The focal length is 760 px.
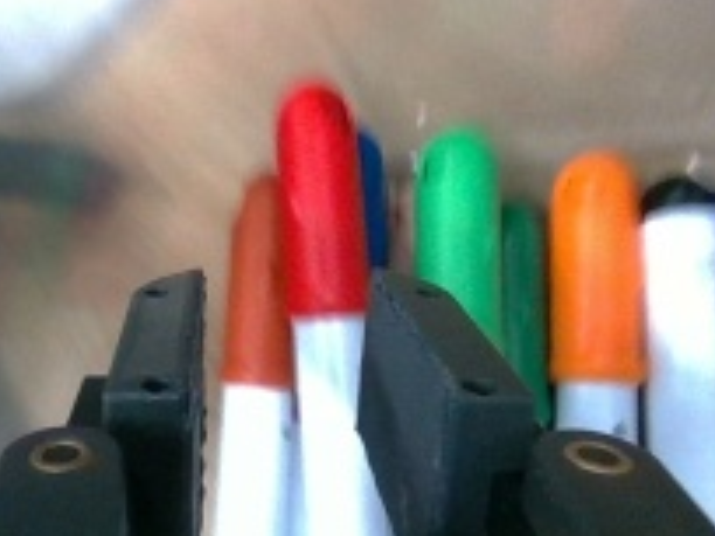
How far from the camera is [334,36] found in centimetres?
20.9

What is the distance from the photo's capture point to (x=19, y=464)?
6.6 centimetres

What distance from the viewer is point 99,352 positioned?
0.206 metres

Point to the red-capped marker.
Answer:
(320, 236)

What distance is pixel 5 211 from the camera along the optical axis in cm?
22.3

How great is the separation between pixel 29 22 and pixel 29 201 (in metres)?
0.061

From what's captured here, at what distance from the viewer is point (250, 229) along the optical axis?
0.162 m

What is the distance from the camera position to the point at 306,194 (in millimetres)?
161

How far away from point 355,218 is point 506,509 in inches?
3.58

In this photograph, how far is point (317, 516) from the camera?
14.7cm

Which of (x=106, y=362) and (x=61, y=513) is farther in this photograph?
(x=106, y=362)

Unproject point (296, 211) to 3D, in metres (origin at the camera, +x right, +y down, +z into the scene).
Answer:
(-0.013, -0.012, 0.161)

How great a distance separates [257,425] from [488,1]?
12.1 centimetres

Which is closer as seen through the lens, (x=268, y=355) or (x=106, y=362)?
(x=268, y=355)

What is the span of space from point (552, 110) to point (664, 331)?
0.061 m

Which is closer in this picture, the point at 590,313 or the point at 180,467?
the point at 180,467

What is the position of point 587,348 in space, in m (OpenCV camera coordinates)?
(0.043, 0.016, 0.158)

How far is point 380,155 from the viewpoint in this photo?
183 mm
